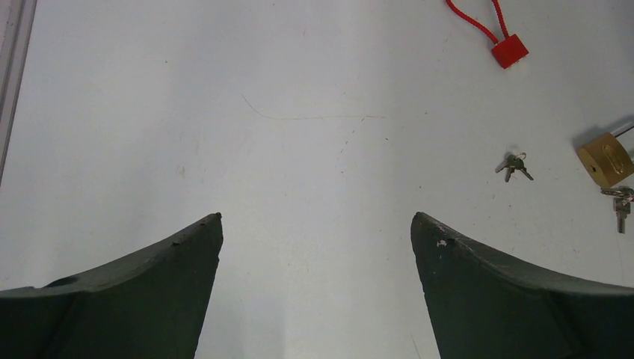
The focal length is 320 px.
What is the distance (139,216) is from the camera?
32.3 cm

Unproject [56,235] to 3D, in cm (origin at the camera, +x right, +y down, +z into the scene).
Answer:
(-25.7, 5.5, 31.1)

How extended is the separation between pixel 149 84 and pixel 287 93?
0.494 ft

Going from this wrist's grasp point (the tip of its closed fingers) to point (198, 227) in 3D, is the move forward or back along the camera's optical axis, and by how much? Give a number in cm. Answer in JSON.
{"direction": "back", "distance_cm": 2.7}

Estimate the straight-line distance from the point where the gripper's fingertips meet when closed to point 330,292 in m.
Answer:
0.205

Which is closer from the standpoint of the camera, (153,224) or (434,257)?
(434,257)

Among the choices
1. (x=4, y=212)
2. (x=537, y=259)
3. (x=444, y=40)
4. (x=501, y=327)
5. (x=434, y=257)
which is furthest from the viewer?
(x=444, y=40)

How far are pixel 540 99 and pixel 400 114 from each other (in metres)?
0.188

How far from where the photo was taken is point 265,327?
1.039 feet

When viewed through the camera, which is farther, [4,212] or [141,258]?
[4,212]

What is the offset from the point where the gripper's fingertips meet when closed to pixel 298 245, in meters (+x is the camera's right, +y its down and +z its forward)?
(-0.020, 0.049, 0.186)

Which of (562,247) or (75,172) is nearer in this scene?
(75,172)

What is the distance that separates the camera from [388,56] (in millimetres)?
390

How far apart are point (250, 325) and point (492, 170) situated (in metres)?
0.318

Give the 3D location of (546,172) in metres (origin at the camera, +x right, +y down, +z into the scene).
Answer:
(0.273, -0.009, 0.384)

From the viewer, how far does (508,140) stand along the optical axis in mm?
386

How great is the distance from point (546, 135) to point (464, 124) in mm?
108

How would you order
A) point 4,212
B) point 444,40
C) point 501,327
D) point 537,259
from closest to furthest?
point 501,327 < point 4,212 < point 537,259 < point 444,40

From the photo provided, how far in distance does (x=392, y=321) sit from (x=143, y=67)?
383 mm

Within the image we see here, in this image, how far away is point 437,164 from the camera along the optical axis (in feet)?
1.214

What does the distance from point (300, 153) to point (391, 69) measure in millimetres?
153

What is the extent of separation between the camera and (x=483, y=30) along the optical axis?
15.82 inches

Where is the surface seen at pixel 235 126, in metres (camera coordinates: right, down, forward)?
(-0.092, -0.059, 0.352)

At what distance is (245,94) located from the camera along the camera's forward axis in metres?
0.360

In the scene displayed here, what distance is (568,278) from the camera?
0.250 ft

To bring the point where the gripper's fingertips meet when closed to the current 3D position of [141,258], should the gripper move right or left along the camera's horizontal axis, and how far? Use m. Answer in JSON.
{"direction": "left", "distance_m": 0.050}

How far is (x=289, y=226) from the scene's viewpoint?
338mm
